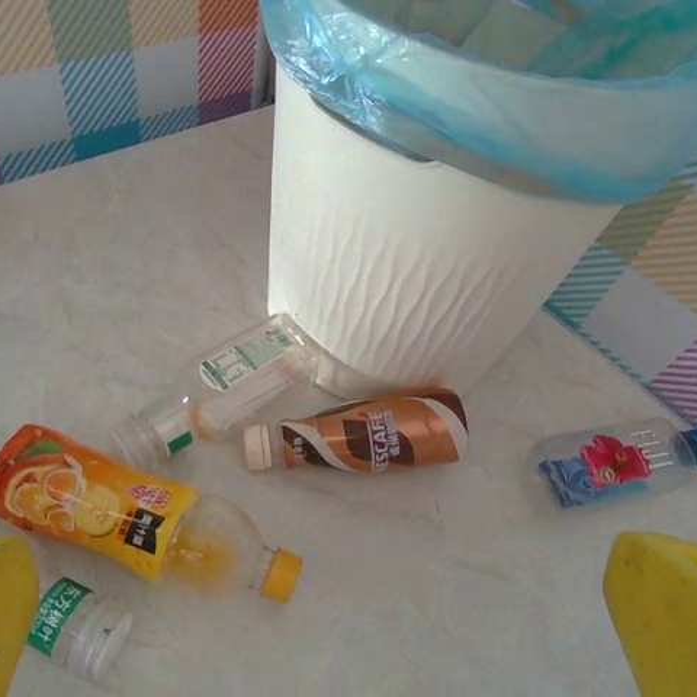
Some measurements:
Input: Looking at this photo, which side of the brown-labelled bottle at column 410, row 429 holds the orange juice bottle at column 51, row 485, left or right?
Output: Left
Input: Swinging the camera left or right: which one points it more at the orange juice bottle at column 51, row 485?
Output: Left
